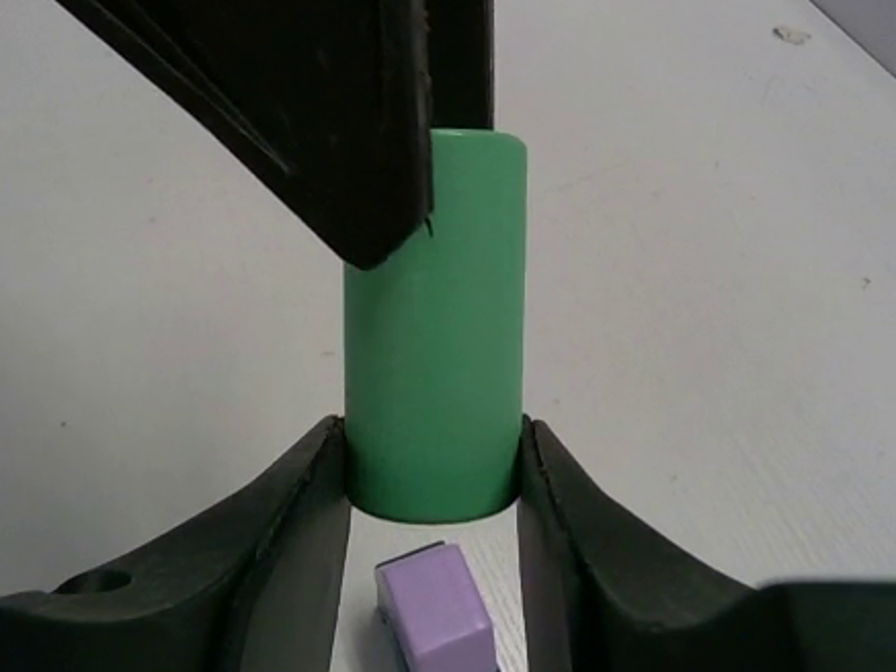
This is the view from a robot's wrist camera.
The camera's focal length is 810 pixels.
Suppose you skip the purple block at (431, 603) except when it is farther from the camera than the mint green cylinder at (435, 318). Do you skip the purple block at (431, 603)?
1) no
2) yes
1

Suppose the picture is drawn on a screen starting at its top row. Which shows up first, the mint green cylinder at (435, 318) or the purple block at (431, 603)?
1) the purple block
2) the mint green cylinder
2

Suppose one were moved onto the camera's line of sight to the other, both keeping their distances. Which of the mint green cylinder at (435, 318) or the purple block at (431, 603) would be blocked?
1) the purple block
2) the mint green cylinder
1

